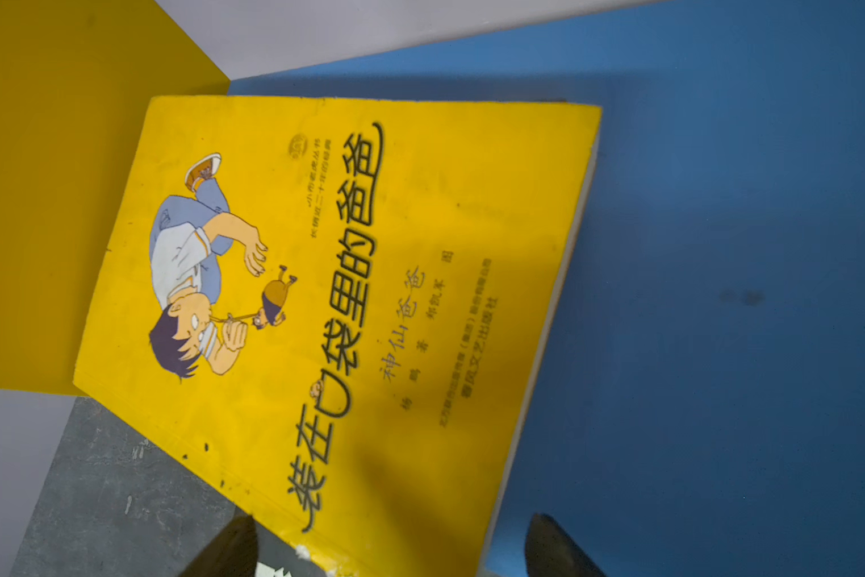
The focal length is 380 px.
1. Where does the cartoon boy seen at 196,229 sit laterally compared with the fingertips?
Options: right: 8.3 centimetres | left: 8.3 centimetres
left: 8.3 centimetres
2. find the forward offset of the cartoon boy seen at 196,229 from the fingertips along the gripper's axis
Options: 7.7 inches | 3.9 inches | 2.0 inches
3.9 inches
